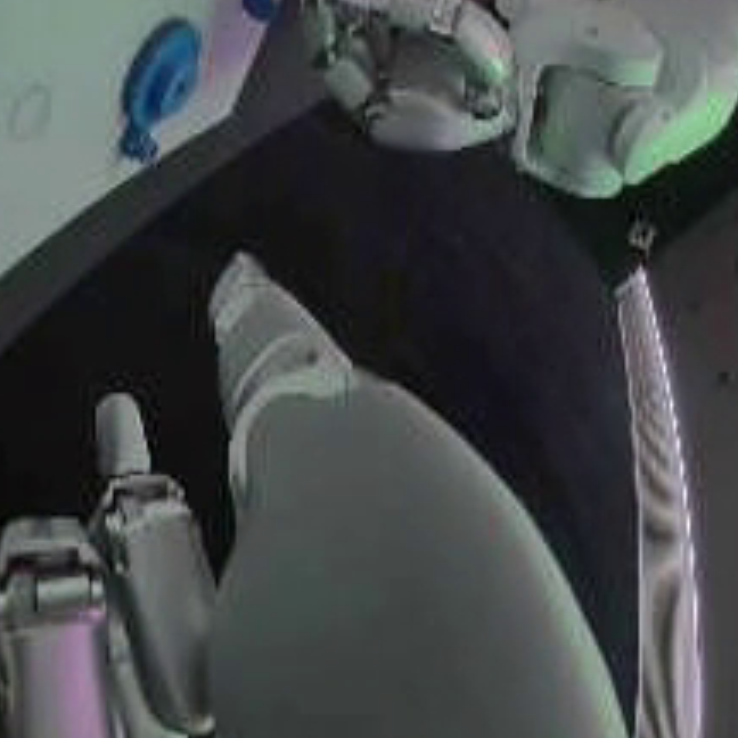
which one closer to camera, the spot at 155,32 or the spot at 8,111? spot at 8,111
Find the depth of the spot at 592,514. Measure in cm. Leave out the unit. 138
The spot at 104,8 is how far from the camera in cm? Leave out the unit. 18
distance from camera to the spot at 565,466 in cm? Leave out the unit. 137
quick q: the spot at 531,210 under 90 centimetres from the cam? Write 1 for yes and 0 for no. 0
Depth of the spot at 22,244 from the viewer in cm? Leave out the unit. 22
